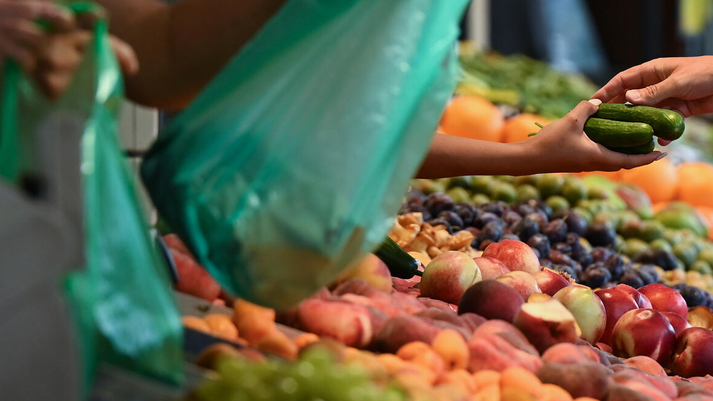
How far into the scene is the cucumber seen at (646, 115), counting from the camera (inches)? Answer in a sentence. Looking through the camera, the cucumber seen at (646, 115) is about 49.3 inches away.
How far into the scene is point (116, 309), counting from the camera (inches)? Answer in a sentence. Looking through the camera, point (116, 309) is about 32.0 inches away.
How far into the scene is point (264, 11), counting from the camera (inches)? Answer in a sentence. Looking through the camera, point (264, 11) is about 36.4 inches away.
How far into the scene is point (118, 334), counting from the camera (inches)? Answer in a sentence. Looking through the camera, point (118, 334) is about 32.0 inches away.
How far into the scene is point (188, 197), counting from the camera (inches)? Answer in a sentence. Looking through the camera, point (188, 197) is about 35.0 inches away.
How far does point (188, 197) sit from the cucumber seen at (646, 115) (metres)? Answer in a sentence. The vector from the cucumber seen at (646, 115) to point (188, 197) has a length of 0.551 metres.
